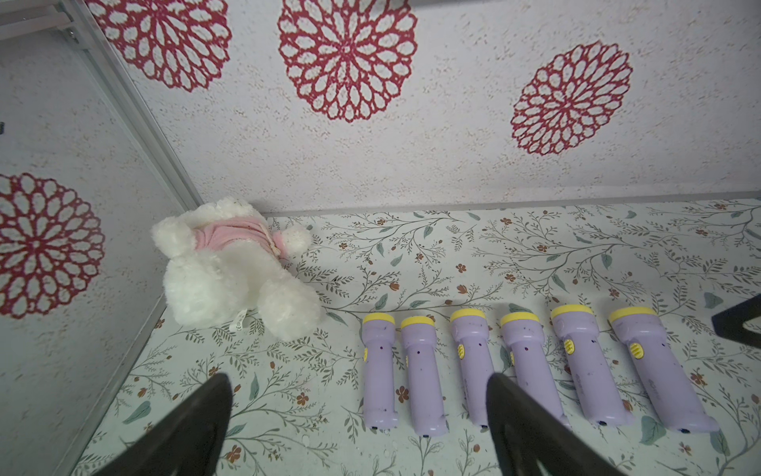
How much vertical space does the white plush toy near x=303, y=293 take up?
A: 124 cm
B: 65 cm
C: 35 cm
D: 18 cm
D
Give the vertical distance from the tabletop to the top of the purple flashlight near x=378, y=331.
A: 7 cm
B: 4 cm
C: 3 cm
B
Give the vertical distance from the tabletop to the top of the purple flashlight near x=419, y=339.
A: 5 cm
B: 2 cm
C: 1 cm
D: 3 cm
A
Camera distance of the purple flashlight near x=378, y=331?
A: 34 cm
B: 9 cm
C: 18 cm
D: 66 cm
A
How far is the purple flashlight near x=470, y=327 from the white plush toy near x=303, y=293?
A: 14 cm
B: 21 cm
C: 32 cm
B
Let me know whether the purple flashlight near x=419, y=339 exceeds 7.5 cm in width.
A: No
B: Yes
A
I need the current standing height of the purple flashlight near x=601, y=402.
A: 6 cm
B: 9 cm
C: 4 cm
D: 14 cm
C
